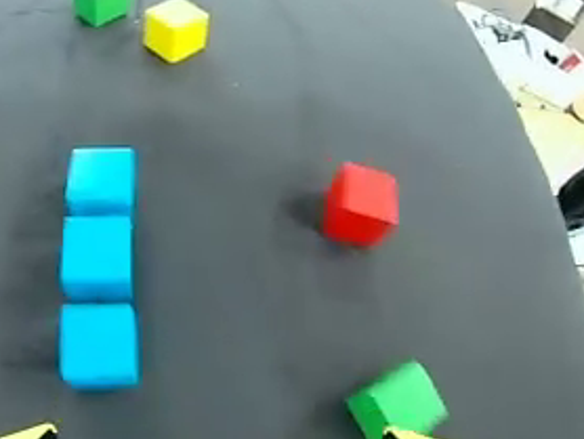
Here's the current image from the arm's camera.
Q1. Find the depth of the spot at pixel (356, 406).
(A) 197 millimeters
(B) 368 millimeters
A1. A

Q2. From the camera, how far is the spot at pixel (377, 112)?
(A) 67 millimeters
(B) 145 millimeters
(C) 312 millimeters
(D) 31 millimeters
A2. C

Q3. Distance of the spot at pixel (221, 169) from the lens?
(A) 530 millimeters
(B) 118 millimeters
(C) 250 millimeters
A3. C

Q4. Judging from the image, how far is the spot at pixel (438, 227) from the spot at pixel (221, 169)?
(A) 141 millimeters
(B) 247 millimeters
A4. A

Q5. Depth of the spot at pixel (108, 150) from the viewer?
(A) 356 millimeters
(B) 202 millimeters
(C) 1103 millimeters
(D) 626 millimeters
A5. B

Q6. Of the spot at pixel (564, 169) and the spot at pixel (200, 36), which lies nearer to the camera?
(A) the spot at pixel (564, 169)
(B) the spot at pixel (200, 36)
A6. B

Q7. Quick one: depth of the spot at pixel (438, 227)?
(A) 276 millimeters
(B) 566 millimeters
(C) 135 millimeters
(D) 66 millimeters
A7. A

